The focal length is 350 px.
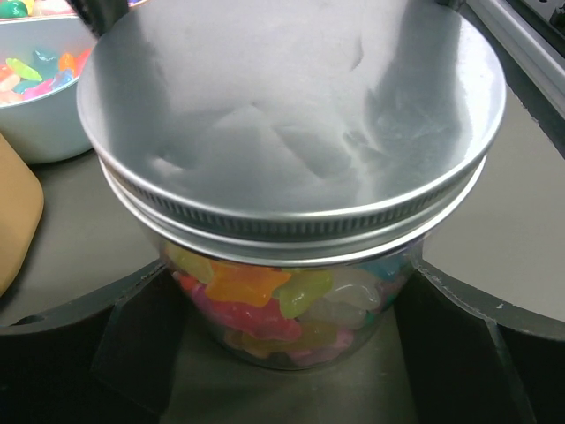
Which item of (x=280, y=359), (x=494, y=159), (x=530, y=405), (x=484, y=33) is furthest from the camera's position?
(x=484, y=33)

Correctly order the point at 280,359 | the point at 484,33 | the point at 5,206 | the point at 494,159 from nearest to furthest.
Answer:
1. the point at 280,359
2. the point at 5,206
3. the point at 494,159
4. the point at 484,33

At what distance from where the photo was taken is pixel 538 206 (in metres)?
0.17

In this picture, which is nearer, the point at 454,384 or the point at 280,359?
the point at 454,384

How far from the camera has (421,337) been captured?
0.11 m

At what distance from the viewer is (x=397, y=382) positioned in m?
0.12

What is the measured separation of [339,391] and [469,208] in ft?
0.36

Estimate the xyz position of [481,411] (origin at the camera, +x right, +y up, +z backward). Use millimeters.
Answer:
(43, -44, -76)

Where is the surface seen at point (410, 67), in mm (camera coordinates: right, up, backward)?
(24, 28, -67)

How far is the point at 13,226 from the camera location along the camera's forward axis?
0.15 m

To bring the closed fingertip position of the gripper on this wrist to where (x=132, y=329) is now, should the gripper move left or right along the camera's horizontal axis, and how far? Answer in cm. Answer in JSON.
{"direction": "left", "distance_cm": 4.2}

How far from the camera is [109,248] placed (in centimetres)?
16.2

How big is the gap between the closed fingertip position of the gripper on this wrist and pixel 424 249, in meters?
0.06

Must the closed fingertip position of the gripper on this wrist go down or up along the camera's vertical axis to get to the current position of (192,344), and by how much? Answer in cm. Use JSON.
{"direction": "down", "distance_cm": 3.2}

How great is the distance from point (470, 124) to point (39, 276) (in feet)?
0.58

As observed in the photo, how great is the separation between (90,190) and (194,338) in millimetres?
106

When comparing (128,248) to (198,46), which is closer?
(198,46)

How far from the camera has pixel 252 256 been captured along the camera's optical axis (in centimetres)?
5.9

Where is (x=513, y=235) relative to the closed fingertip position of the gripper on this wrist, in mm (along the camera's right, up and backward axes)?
(104, 9, -10)

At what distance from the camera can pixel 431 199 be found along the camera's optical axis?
56 mm

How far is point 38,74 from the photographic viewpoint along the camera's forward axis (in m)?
0.24

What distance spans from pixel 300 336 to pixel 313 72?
0.233 ft

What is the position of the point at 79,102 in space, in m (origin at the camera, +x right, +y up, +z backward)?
(-0.038, 0.020, -0.062)

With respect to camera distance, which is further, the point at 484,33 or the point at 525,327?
the point at 484,33

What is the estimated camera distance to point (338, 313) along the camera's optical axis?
91 millimetres

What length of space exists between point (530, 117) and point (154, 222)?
238 mm

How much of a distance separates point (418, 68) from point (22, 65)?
0.28m
